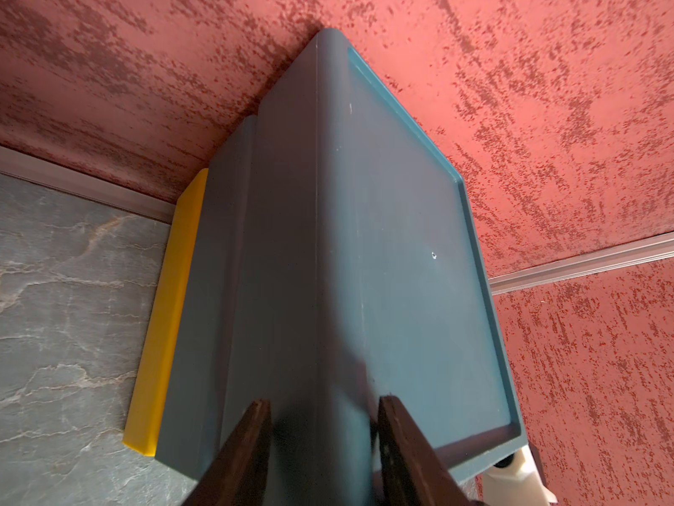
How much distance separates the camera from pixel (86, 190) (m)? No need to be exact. 0.24 m
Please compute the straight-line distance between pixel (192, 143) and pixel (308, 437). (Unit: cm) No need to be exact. 24 cm
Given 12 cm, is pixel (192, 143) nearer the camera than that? no
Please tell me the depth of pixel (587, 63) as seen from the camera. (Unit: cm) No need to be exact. 20 cm
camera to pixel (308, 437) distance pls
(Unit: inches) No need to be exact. 3 in
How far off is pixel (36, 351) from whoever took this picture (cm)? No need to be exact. 19 cm
